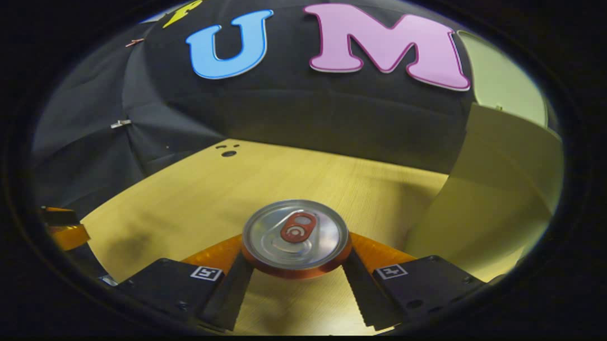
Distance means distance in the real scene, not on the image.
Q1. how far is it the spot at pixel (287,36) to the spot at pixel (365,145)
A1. 43.6 centimetres

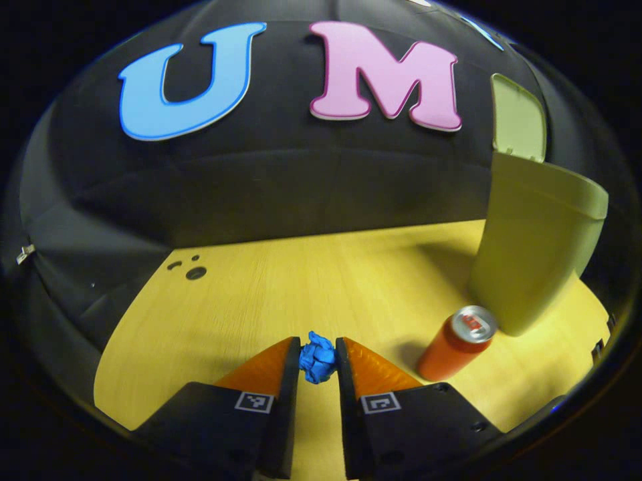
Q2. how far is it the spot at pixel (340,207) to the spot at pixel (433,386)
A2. 46.1 centimetres

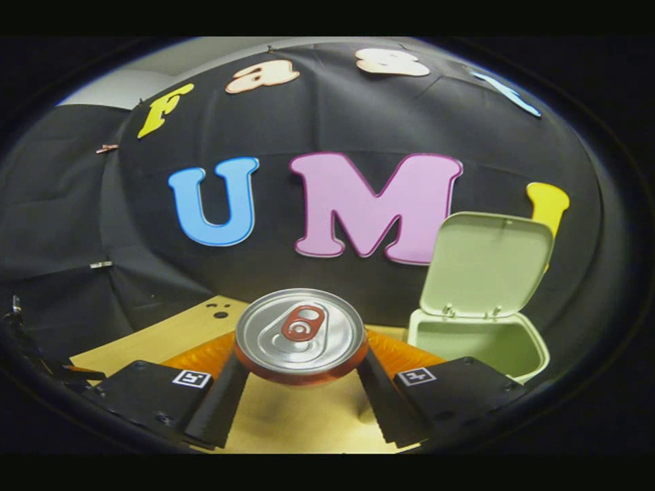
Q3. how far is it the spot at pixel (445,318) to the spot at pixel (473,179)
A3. 32.6 centimetres

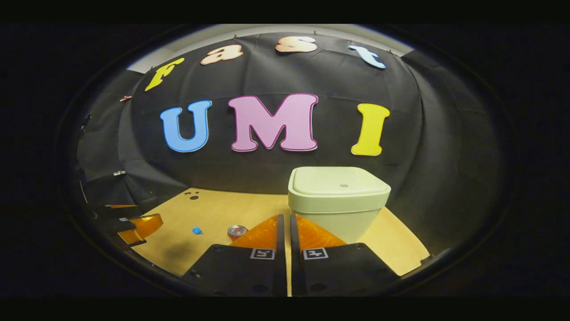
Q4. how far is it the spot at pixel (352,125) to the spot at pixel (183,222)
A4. 92.2 centimetres

